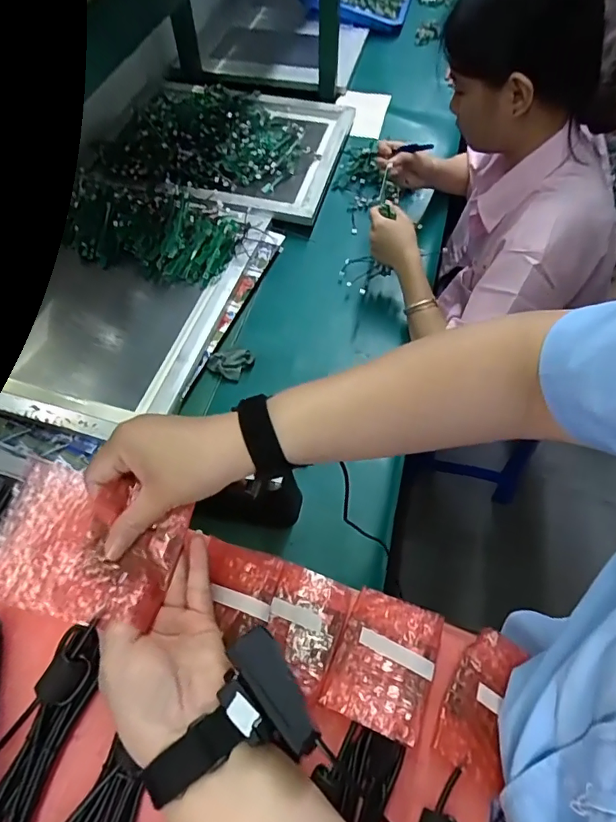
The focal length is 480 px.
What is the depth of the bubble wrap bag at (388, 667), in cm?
36.5
